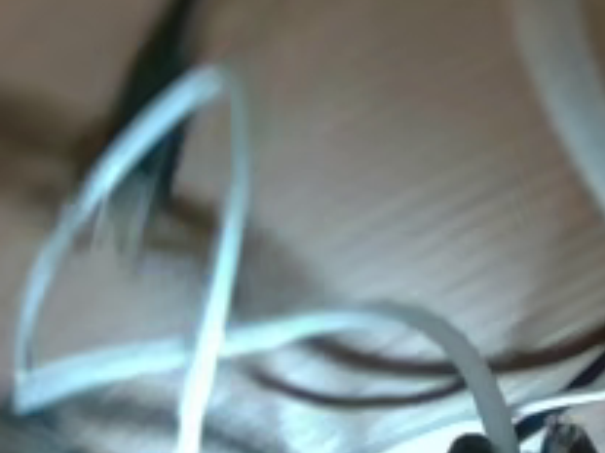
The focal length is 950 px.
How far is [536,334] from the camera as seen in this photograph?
223 millimetres

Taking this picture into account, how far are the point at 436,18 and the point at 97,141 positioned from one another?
76 millimetres

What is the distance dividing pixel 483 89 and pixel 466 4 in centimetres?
1.9

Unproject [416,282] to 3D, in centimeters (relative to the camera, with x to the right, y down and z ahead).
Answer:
(2.7, 1.3, 21.9)

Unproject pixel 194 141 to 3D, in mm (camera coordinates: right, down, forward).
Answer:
(-22, -18, 212)

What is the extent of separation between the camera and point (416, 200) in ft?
0.705

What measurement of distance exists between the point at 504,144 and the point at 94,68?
8.9cm

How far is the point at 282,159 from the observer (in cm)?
21.3

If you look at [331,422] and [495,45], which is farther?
[331,422]

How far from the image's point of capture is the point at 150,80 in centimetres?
20.9

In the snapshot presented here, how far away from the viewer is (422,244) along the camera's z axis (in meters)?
0.217

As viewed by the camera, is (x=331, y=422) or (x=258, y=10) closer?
(x=258, y=10)

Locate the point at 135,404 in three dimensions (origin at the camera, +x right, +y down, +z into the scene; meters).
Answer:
(-0.035, 0.040, 0.226)

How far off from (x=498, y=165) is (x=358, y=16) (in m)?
0.046

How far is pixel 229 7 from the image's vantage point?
205 millimetres

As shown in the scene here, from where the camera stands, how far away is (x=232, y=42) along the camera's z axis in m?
0.207

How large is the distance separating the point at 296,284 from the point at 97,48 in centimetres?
6.6

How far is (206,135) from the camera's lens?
8.33 inches

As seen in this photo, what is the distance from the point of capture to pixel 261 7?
8.07 inches

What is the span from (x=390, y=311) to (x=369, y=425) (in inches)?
1.12
